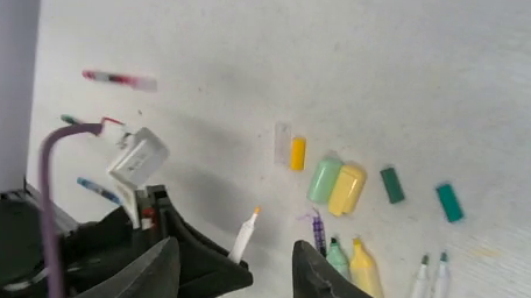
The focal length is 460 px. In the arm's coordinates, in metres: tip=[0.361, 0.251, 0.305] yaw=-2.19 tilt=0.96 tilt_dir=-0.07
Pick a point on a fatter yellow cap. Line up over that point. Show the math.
Fatter yellow cap: at (346, 190)
Going straight down, the gripper lands at: (449, 192)
Gap right in the image ≈ -0.084 m
Gap up in the image ≈ -0.002 m
Image right, in the arm's axes = (cos(yaw), sin(yaw)) = (cos(-2.19), sin(-2.19)) = (-0.580, -0.814)
Image up, in the arm's axes = (-sin(yaw), cos(yaw)) = (0.814, -0.580)
Move = gap right * image right + gap up * image up = -0.084 * (-0.580, -0.814) + (-0.002) * (0.814, -0.580) = (0.047, 0.070) m
New position = tip + move = (0.361, 0.251) + (0.047, 0.070) = (0.408, 0.321) m
Length of the move = sqrt(0.047^2 + 0.070^2) = 0.084 m
Already lined up (within 0.02 m)? 0.084 >= 0.02, so no
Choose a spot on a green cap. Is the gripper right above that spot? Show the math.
Green cap: at (324, 179)
Going straight down, the gripper lands at: (449, 192)
Gap right in the image ≈ -0.105 m
Gap up in the image ≈ 0.006 m
Image right, in the arm's axes = (cos(yaw), sin(yaw)) = (cos(-2.19), sin(-2.19)) = (-0.580, -0.814)
Image up, in the arm's axes = (-sin(yaw), cos(yaw)) = (0.814, -0.580)
Move = gap right * image right + gap up * image up = -0.105 * (-0.580, -0.814) + 0.006 * (0.814, -0.580) = (0.066, 0.082) m
New position = tip + move = (0.361, 0.251) + (0.066, 0.082) = (0.427, 0.333) m
Length of the move = sqrt(0.066^2 + 0.082^2) = 0.105 m
Lined up (within 0.02 m)? 0.105 >= 0.02, so no
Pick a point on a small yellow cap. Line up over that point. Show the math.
Small yellow cap: at (297, 153)
Going straight down, the gripper lands at: (449, 192)
Gap right in the image ≈ -0.141 m
Gap up in the image ≈ 0.029 m
Image right, in the arm's axes = (cos(yaw), sin(yaw)) = (cos(-2.19), sin(-2.19)) = (-0.580, -0.814)
Image up, in the arm's axes = (-sin(yaw), cos(yaw)) = (0.814, -0.580)
Move = gap right * image right + gap up * image up = -0.141 * (-0.580, -0.814) + 0.029 * (0.814, -0.580) = (0.105, 0.098) m
New position = tip + move = (0.361, 0.251) + (0.105, 0.098) = (0.466, 0.349) m
Length of the move = sqrt(0.105^2 + 0.098^2) = 0.144 m
Already lined up (within 0.02 m)? 0.144 >= 0.02, so no
